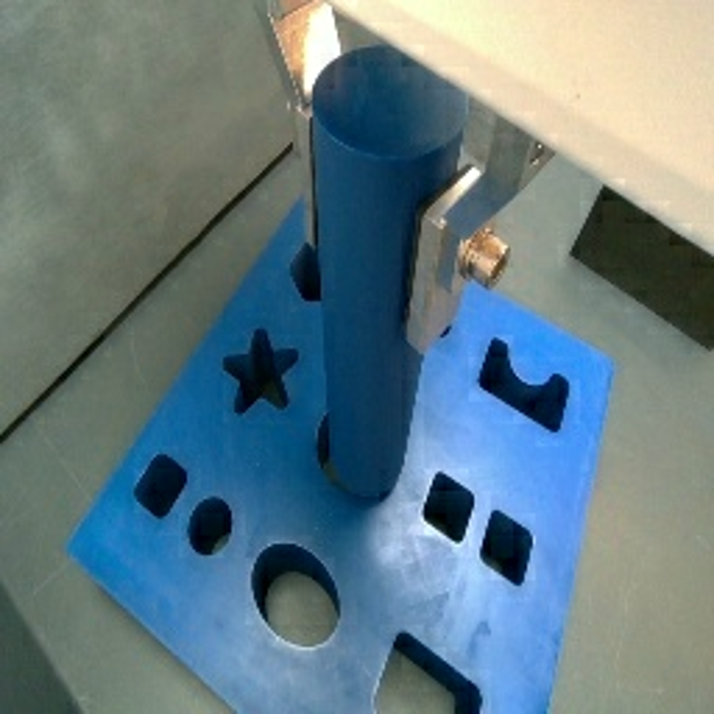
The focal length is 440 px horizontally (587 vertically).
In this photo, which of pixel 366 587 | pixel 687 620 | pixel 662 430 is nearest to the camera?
pixel 366 587

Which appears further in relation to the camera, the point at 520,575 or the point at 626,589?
the point at 626,589

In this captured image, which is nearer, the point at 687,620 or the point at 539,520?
the point at 539,520

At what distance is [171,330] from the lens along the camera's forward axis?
12.98 inches

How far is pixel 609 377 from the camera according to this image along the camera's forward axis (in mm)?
265

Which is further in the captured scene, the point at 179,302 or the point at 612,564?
the point at 179,302

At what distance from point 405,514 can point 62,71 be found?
0.316m

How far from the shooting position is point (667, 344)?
0.339 m

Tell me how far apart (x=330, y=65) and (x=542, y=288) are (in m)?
0.289

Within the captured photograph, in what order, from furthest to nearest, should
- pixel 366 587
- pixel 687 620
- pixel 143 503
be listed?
pixel 687 620 > pixel 143 503 > pixel 366 587

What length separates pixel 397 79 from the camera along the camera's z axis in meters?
0.117

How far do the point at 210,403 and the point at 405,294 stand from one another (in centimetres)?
15.4

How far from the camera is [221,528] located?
256 millimetres

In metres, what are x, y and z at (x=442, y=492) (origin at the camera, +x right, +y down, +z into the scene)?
(0.054, 0.057, 0.250)

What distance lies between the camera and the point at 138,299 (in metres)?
0.340

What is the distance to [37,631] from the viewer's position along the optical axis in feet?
0.801

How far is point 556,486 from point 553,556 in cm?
2.9

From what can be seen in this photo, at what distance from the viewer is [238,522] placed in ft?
0.733

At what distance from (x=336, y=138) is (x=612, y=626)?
26.9cm

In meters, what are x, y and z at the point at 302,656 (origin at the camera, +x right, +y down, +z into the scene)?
(-0.021, 0.102, 0.200)

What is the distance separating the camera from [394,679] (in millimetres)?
239

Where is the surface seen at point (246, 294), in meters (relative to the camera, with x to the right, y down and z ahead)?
(-0.066, -0.032, 0.283)

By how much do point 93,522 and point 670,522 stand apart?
1.132ft
